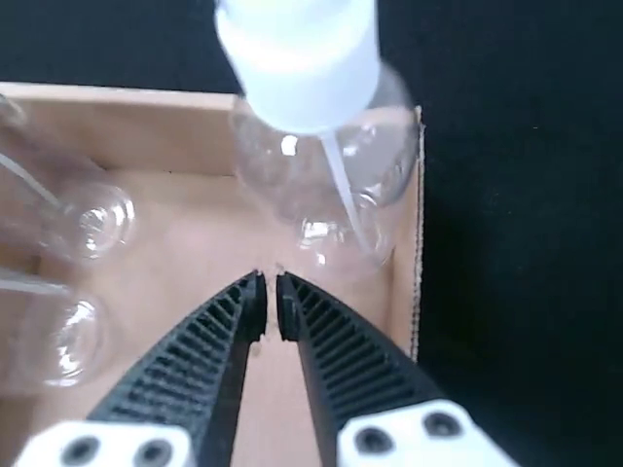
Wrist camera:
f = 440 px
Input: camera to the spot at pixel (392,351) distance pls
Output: Roughly 97mm.
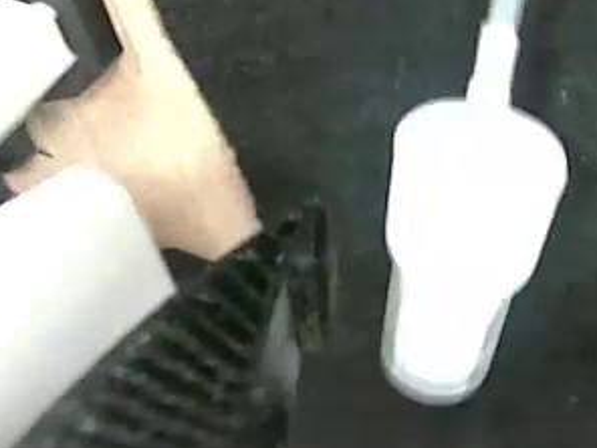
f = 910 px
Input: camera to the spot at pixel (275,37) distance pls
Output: Roughly 134mm.
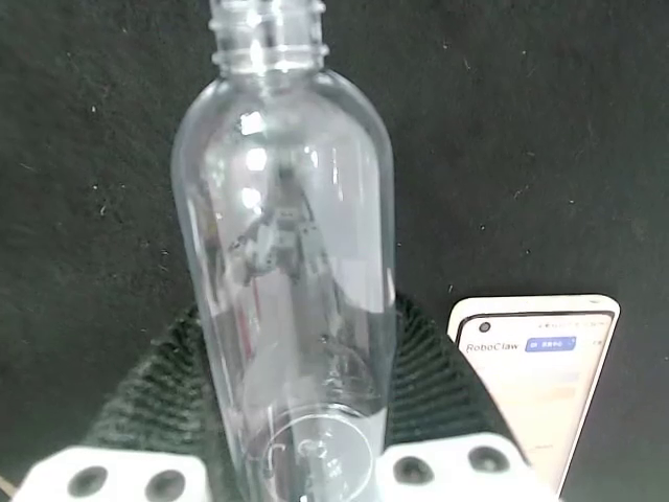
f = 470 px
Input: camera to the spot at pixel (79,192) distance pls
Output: Roughly 160mm.
